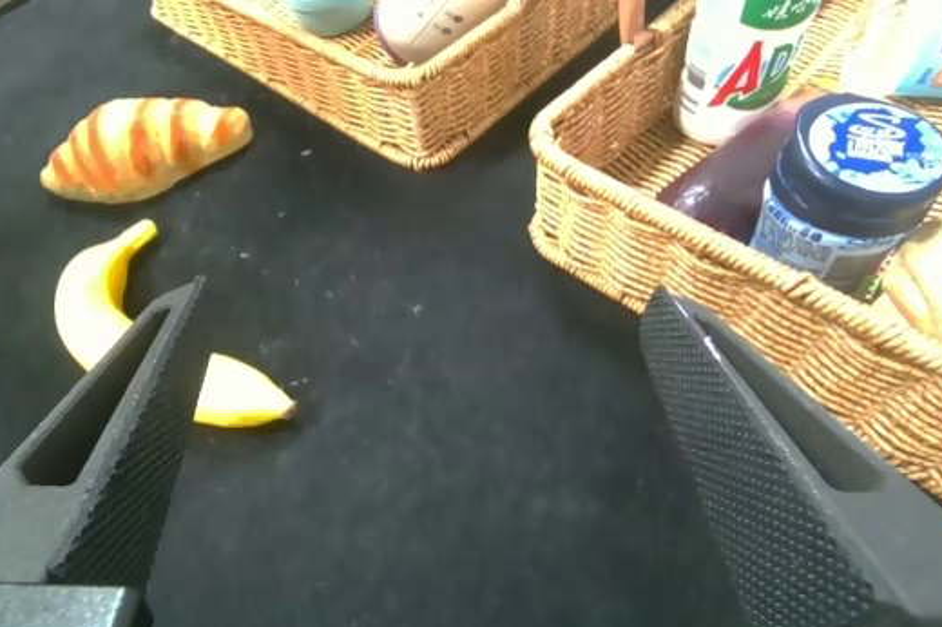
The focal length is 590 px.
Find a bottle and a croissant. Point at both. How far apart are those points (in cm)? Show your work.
Bottle: at (747, 33), depth ~ 26.9 cm
Croissant: at (147, 138), depth ~ 39.4 cm
Gap across the image ~ 32.7 cm
Depth gap = 39.4 - 26.9 = 12.5 cm
Straight-line distance = sqrt(gap across the image**2 + depth gap**2) = sqrt(32.7**2 + 12.5**2) = 35.0 cm
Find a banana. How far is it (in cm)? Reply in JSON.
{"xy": [245, 401], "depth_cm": 28.0}
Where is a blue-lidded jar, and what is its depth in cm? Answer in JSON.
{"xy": [865, 169], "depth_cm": 19.3}
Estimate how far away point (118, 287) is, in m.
0.352
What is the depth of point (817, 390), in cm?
22.9
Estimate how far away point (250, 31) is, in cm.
42.0
